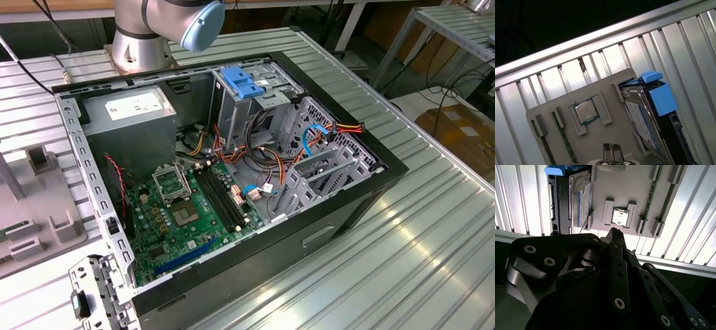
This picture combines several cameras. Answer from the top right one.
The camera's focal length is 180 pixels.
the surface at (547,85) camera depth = 320 millimetres
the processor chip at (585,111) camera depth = 305 millimetres
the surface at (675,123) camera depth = 174 millimetres
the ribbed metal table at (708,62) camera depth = 340 millimetres
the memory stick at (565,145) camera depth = 284 millimetres
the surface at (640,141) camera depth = 283 millimetres
